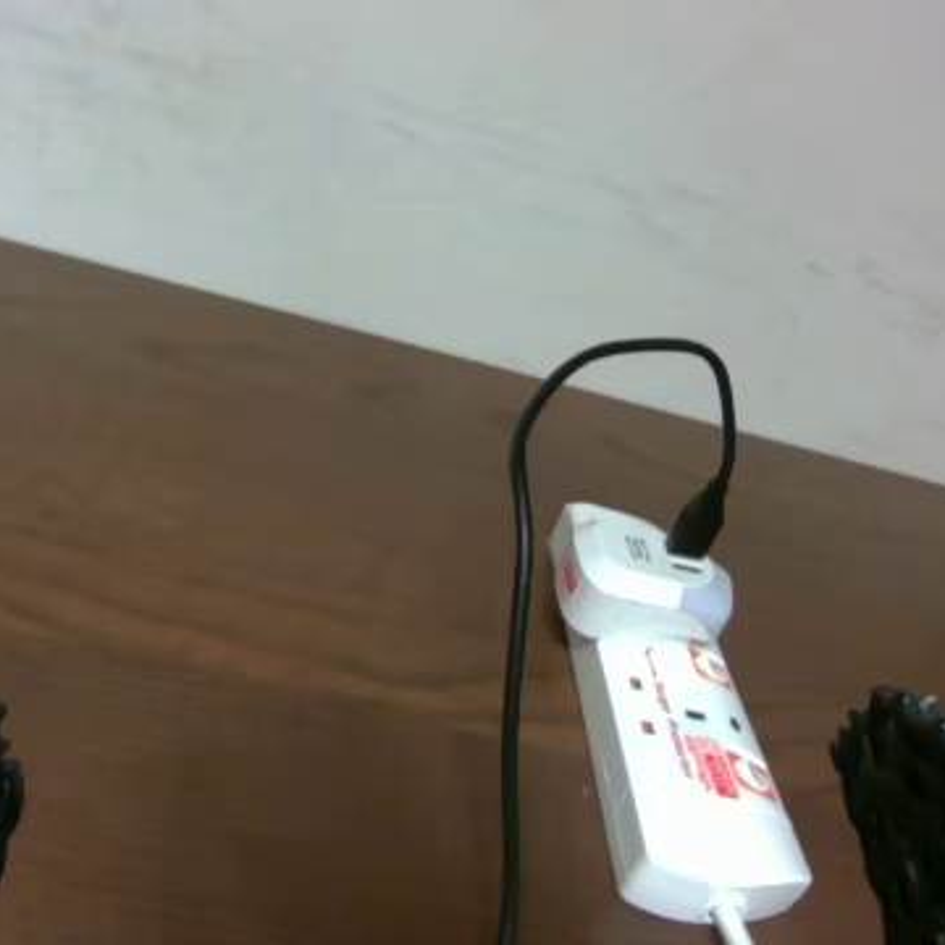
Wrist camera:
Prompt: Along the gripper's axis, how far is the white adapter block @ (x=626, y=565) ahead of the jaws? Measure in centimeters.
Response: 22.9 centimeters from the fingertips.

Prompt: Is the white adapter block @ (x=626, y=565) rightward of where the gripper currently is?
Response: yes

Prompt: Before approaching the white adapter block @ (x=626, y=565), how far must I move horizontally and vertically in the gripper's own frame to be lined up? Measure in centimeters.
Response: Shift 8.8 centimeters right and 10.9 centimeters down.

